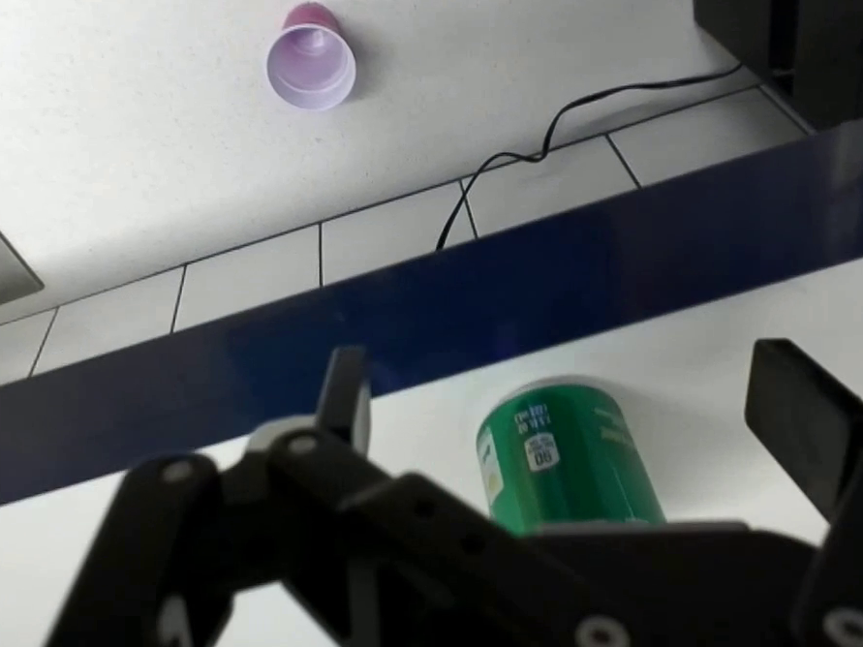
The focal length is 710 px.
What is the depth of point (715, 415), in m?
0.284
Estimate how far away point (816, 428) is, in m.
0.133
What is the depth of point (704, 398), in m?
0.277
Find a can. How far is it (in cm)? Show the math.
Pixel: (569, 452)
Endpoints: (479, 460), (636, 448)
Size in the image = √((636 - 479)² + (460 - 448)²) = 157 px
Actual size ≈ 5.5 cm
Distance from the camera = focal length · actual size / size in the image = 710 · 5.5 / 157 = 24.9 cm
